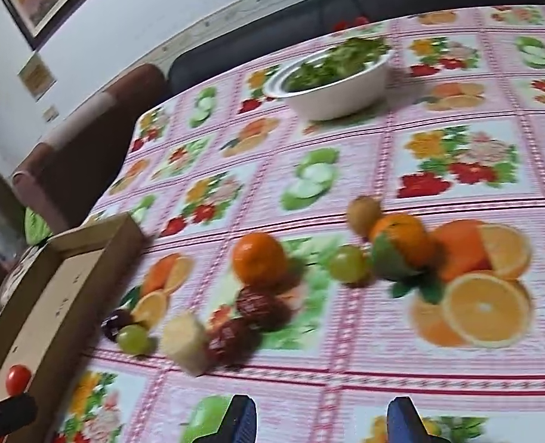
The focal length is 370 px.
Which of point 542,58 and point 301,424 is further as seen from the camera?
point 542,58

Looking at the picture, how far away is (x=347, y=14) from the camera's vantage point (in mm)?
1284

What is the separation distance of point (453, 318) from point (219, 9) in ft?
6.28

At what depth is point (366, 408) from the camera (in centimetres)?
14.6

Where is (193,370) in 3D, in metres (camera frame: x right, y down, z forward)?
(-0.050, 0.088, 0.206)

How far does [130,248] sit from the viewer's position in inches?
14.53

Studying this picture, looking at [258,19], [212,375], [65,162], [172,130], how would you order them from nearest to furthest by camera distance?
[212,375] < [172,130] < [65,162] < [258,19]

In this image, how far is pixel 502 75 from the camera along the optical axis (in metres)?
0.34

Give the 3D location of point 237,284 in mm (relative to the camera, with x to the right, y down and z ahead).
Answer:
(-25, 44, 258)

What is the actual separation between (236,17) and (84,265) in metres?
1.65

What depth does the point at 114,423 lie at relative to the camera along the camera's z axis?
8.21 inches

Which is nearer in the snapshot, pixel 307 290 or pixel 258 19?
pixel 307 290

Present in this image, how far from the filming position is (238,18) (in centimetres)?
165.7

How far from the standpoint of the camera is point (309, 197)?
0.985ft

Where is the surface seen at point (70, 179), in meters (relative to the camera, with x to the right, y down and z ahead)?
(-0.844, -0.219, 1.377)

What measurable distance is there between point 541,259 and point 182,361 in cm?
21.3

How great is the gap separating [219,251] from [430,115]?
0.755ft

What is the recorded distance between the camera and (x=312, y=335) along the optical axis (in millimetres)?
194

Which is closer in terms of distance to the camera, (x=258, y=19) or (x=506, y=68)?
(x=506, y=68)

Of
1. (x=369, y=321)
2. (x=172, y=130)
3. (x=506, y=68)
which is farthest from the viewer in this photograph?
(x=172, y=130)

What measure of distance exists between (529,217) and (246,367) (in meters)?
0.19

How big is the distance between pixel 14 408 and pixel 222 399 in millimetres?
128

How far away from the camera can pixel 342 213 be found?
26.5cm
